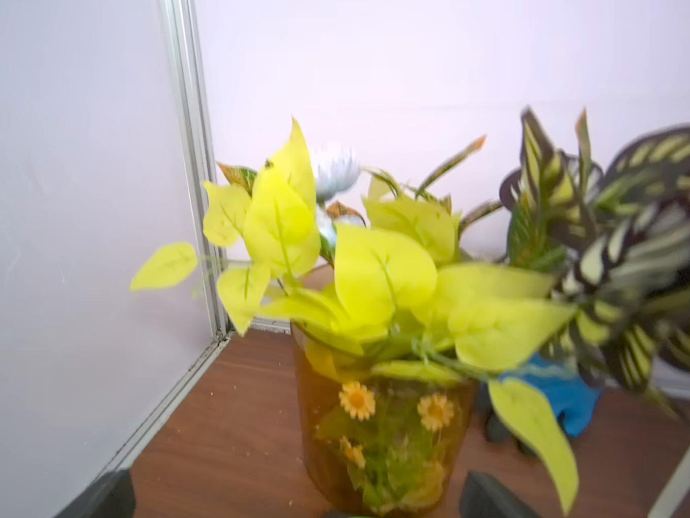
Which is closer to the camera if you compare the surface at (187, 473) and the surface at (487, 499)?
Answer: surface at (487, 499)
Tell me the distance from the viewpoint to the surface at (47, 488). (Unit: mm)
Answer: 266
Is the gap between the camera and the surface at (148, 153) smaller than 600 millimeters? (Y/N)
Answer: Y.
